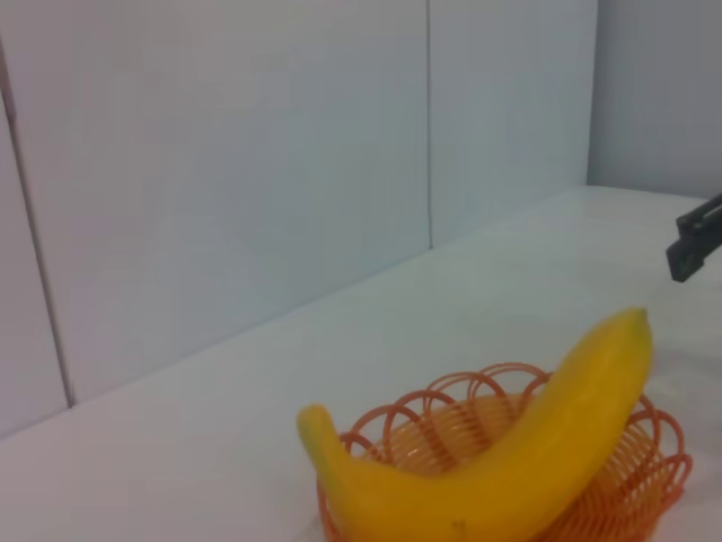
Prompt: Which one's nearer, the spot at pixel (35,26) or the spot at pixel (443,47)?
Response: the spot at pixel (35,26)

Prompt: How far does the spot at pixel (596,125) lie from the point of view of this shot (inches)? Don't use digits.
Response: thirty-five inches

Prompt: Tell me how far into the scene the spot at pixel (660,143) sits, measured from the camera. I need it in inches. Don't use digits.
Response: thirty-four inches

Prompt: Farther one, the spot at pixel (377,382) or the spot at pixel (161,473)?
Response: the spot at pixel (377,382)

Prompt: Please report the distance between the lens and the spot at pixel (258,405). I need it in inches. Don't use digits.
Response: seventeen inches

